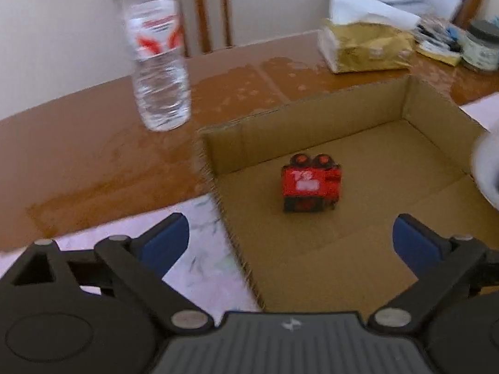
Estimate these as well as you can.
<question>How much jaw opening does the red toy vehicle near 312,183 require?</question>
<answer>That'd be about 0.052m.</answer>
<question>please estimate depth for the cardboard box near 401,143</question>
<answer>Depth: 0.372m.</answer>
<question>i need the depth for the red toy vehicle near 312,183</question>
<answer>0.290m or so.</answer>
